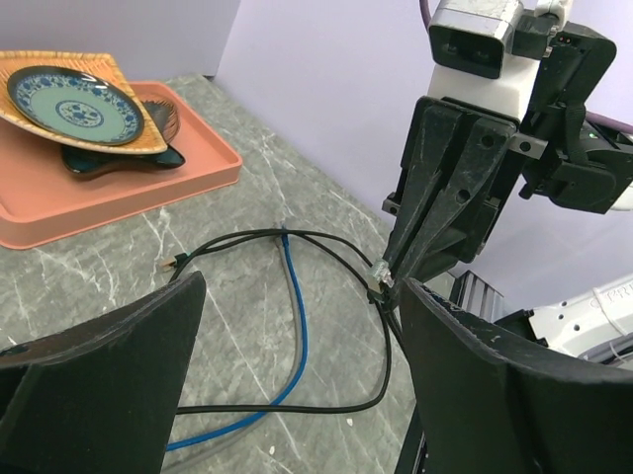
Question: How long would a straight line from the surface at (291,235) to the surface at (423,51) be? [inches] Just the number.
Answer: 15.7

Question: How long would a straight line from the surface at (463,354) to the surface at (466,189) be? [inches] Just the number.
Answer: 6.3

Question: How long would a straight line from the surface at (422,412) to the surface at (110,41) be? [inches] Just the number.
Answer: 28.2

Question: I need to know if the surface at (423,51) is closer than 13 inches to the camera.
Answer: no

Question: Of the surface at (422,412) and the surface at (110,41), which lies nearer to the camera?
Answer: surface at (422,412)

Question: quick q: the surface at (466,189) farther from cam than the surface at (35,376)?
Answer: yes

Question: Guess how far the surface at (291,235) is from the lens. [inches] Just the number.
Answer: 24.9

Question: Depth reading at the surface at (463,354)? [inches] Just the number.
Answer: 3.3

